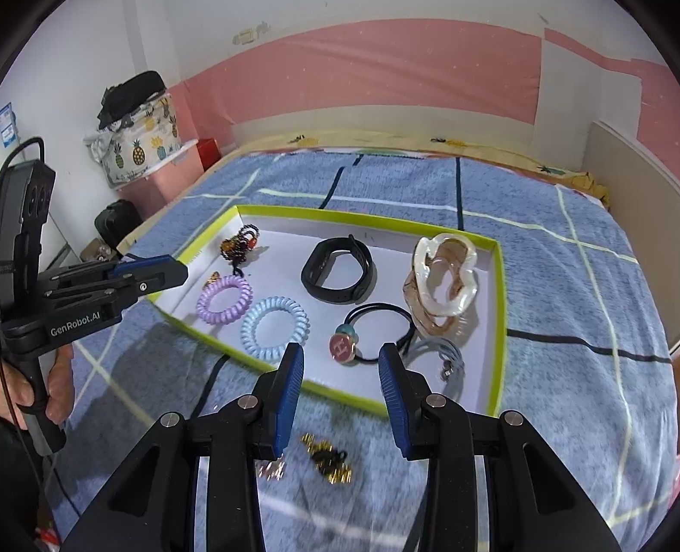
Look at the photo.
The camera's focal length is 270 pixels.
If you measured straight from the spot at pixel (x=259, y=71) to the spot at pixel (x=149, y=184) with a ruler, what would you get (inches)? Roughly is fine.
33 in
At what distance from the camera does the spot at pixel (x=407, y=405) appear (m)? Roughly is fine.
0.07 m
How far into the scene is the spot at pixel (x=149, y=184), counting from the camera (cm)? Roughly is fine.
104 cm
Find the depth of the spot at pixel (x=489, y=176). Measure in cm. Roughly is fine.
32 cm
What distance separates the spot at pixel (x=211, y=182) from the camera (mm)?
437 mm
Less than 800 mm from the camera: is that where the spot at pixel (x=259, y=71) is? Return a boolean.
false
